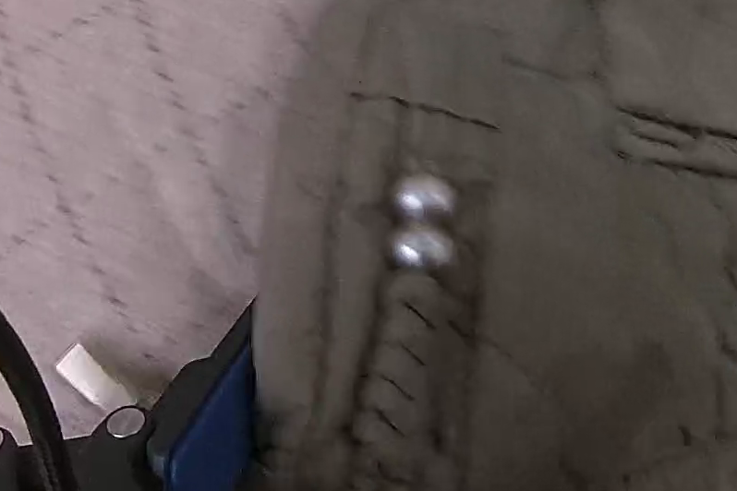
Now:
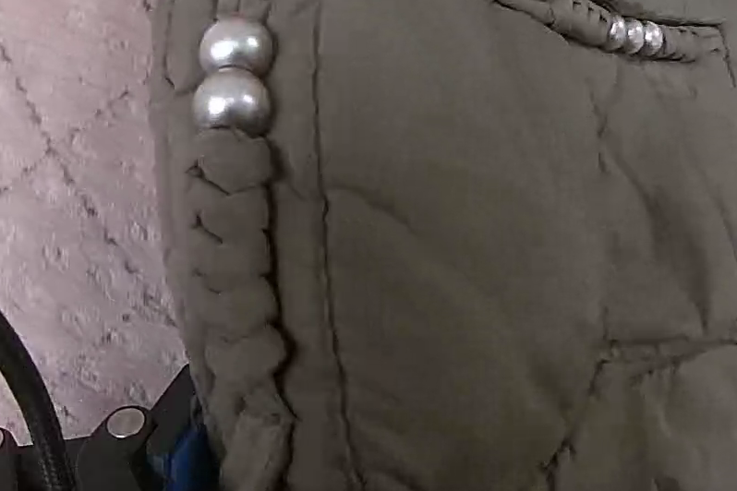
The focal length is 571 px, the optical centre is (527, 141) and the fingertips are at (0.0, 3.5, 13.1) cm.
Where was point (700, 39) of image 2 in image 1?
out of view
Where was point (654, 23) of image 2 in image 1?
out of view
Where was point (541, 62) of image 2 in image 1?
[684, 206]
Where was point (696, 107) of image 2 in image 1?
out of view
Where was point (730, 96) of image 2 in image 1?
out of view
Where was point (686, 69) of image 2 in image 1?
out of view
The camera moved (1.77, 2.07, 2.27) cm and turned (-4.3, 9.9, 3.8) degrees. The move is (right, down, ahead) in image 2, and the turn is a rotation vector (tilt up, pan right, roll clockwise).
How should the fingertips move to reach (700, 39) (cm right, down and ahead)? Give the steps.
In image 1: out of view, so can't triangulate
Estimated depth ~ 20.0 cm
Right of the camera ~ 6.4 cm
Down from the camera ~ -3.8 cm
Offset = (right, down, depth) - fingertips = (6.4, -3.8, 20.0) - (0.0, 3.5, 13.1) = (6.4, -7.3, 6.9) cm
Between the fingers? no
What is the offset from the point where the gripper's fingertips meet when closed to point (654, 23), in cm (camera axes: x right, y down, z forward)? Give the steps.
In image 1: out of view, so can't triangulate
Estimated depth ~ 18.2 cm
Right of the camera ~ 4.2 cm
Down from the camera ~ -3.9 cm
Offset = (right, down, depth) - fingertips = (4.2, -3.9, 18.2) - (0.0, 3.5, 13.1) = (4.2, -7.4, 5.1) cm
Between the fingers? no
